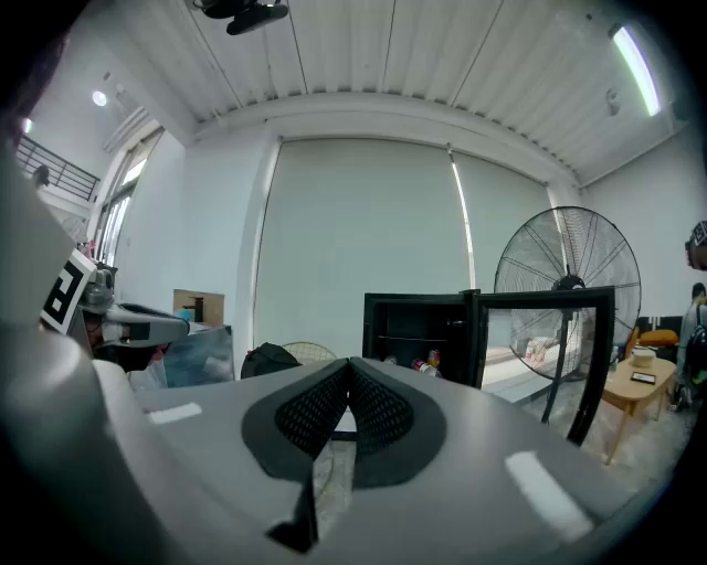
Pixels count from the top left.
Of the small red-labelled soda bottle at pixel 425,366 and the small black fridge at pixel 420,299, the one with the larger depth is the small red-labelled soda bottle.
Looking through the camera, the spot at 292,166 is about 4.7 ft away.
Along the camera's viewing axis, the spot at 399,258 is 4.2 ft out.
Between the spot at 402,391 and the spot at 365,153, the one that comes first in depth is the spot at 402,391.
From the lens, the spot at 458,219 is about 4.3 ft away.
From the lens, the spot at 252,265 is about 4.2 ft away.
